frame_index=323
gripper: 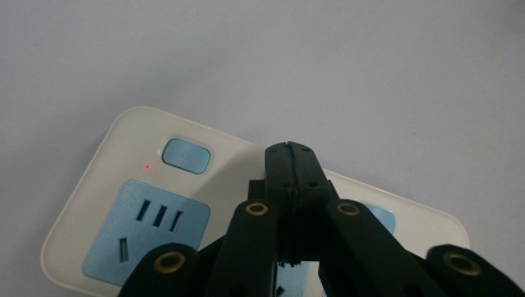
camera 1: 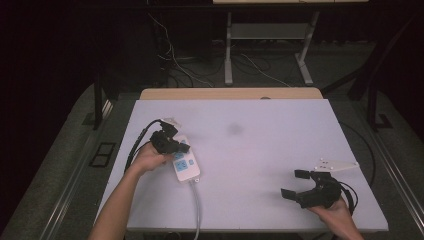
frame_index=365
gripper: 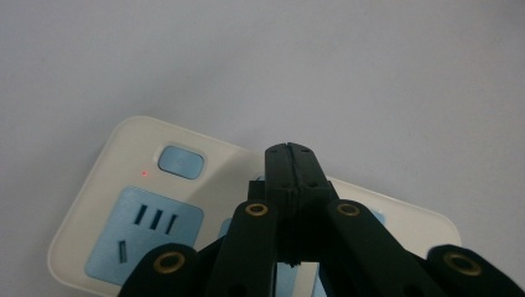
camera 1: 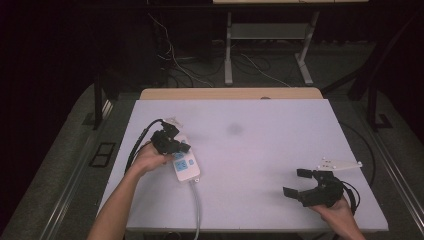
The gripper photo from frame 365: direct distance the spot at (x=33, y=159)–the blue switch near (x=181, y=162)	8.2 cm
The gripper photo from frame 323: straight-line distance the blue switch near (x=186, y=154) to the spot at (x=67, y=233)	4.8 cm
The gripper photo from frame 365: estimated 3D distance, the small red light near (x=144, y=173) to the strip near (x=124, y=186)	0.9 cm
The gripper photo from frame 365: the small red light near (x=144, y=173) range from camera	11.1 cm
